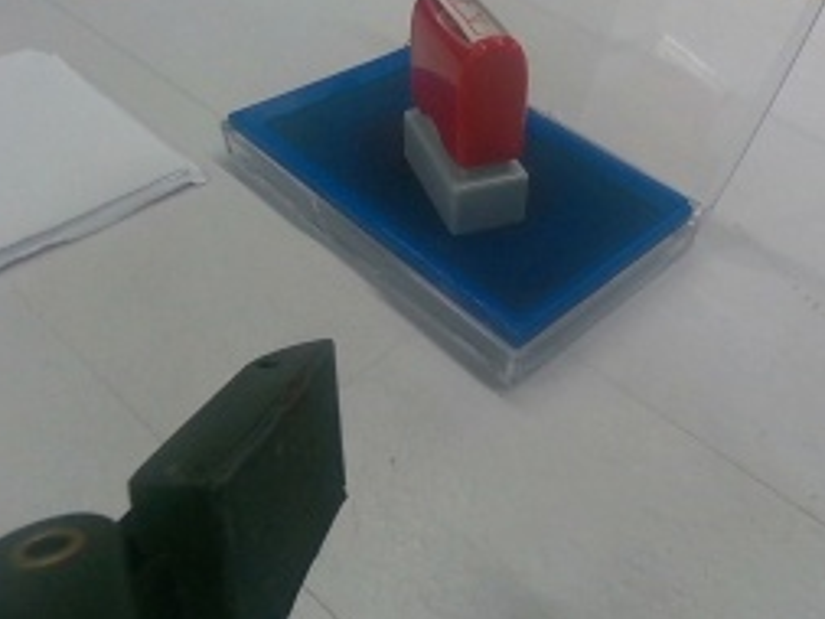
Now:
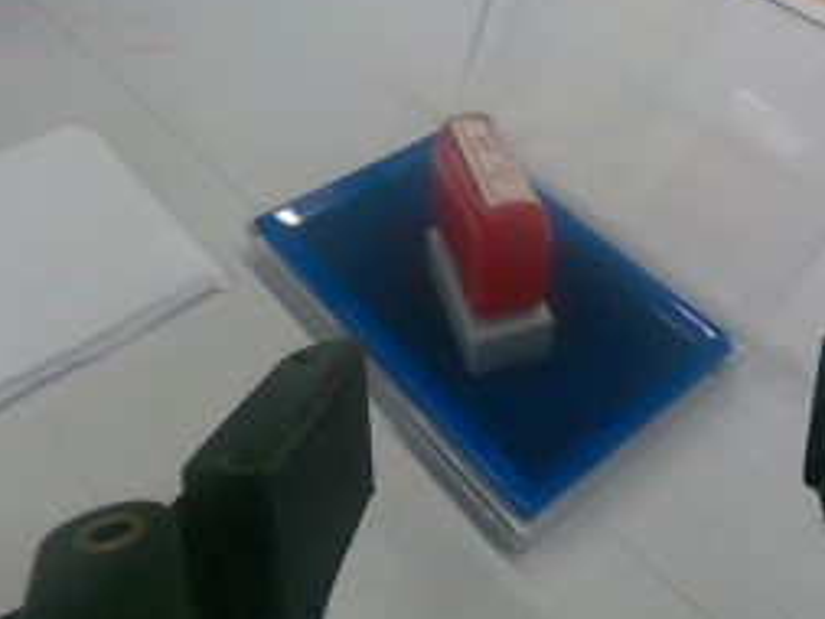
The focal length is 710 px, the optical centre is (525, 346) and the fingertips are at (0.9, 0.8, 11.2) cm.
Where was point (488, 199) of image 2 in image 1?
[471, 36]
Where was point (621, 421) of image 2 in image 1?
[596, 268]
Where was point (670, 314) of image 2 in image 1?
[632, 187]
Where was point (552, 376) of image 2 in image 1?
[530, 233]
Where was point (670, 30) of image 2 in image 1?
out of view
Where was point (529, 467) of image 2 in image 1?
[514, 303]
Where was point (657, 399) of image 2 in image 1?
[627, 251]
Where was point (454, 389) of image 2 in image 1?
[438, 246]
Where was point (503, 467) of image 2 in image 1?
[490, 304]
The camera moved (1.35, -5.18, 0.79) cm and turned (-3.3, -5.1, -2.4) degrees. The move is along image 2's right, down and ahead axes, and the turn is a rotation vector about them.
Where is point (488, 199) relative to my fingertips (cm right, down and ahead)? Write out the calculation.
Same point in image 1: (471, 36)
Lens distortion: small
Corrected for the turn = (471, 36) rotated by (3.3, 5.1, 2.4) degrees = (548, -14)
Parallax in y = -14 - 199 = -213 px
Pixels from centre = -14 - 346 = -360 px
Depth = (focal length * move down - pixels from centre * move ahead) / parallax = (710 * (-5.18) - (-360) * 0.79) / (-213) = (-3677.8 - (-284.4)) / (-213) = -3393.4 / (-213) = 15.9 cm
Right of the camera = (x - centre x) * depth / focal length = (488 - 525) * 15.9 / 710 = -0.8 cm
Down from the camera = (y - centre y) * depth / focal length = (199 - 346) * 15.9 / 710 = -3.3 cm
Offset = (right, down, depth) - fingertips = (-0.8, -3.3, 15.9) - (0.9, 0.8, 11.2) = (-1.7, -4.1, 4.7) cm
Would closing now pinch that exact spot? no
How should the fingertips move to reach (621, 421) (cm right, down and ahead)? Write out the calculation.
Same point in image 1: (596, 268)
Lens distortion: small
Corrected for the turn = (596, 268) rotated by (3.3, 5.1, 2.4) degrees = (666, 229)
Parallax in y = 229 - 421 = -192 px
Pixels from centre = 229 - 346 = -117 px
Depth = (focal length * move down - pixels from centre * move ahead) / parallax = (710 * (-5.18) - (-117) * 0.79) / (-192) = (-3677.8 - (-92.43)) / (-192) = -3585.37 / (-192) = 18.7 cm
Right of the camera = (x - centre x) * depth / focal length = (621 - 525) * 18.7 / 710 = 2.5 cm
Down from the camera = (y - centre y) * depth / focal length = (421 - 346) * 18.7 / 710 = 2.0 cm
Offset = (right, down, depth) - fingertips = (2.5, 2.0, 18.7) - (0.9, 0.8, 11.2) = (1.6, 1.2, 7.5) cm
Would closing now pinch that exact spot? no
